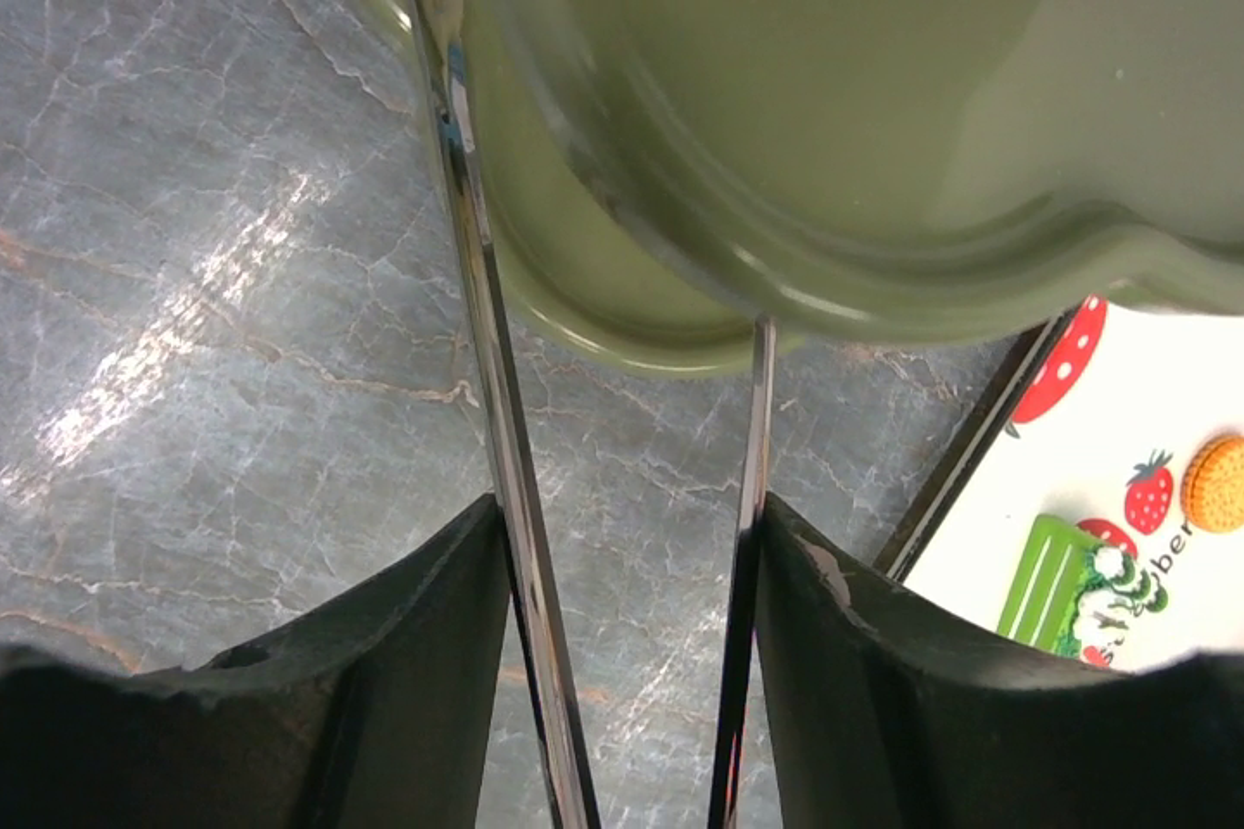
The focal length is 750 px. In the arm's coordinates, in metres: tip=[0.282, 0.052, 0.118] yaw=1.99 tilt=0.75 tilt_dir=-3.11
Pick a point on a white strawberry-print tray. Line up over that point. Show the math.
White strawberry-print tray: at (1156, 380)
Spot straight below the gripper: (523, 411)
Offset right in the picture ≈ 0.292 m
Offset up in the picture ≈ -0.006 m, after correcting for the viewing angle (in raw pixels, the point is above the landing spot)
Picture right, in the arm's axes = (cos(yaw), sin(yaw)) = (cos(1.99), sin(1.99)) = (-0.407, 0.913)
Picture up, in the arm's axes = (-sin(yaw), cos(yaw)) = (-0.913, -0.407)
Move = offset right × picture right + offset up × picture up = 0.292 × (-0.407, 0.913) + (-0.006) × (-0.913, -0.407) = (-0.113, 0.269) m
New position = tip + move = (0.282, 0.052) + (-0.113, 0.269) = (0.169, 0.321) m
Distance to move = √((-0.113)² + 0.269²) = 0.292 m
Lined up before moving (within 0.02 m)? 0.292 ≥ 0.02, so no
